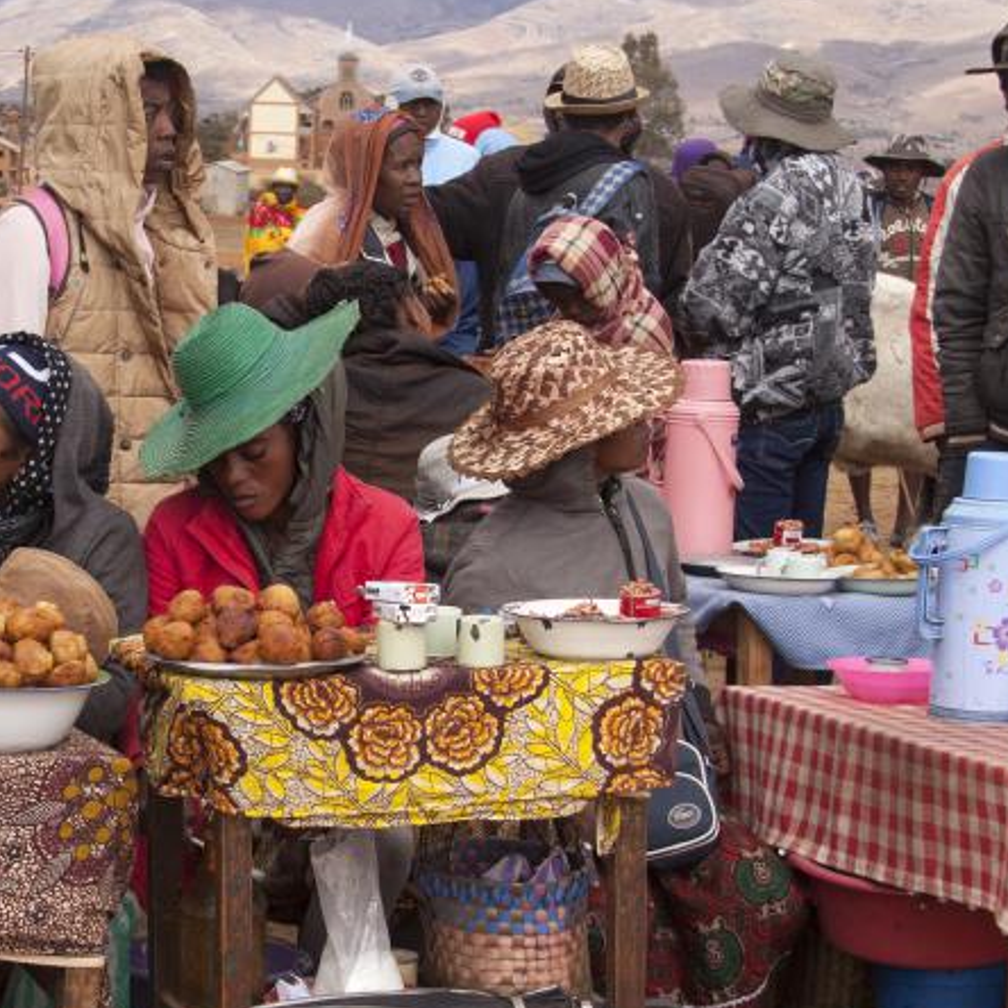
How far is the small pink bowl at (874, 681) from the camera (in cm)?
490.2
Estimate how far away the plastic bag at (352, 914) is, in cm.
435.9
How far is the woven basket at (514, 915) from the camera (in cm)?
442.2
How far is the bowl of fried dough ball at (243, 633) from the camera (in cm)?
392.0
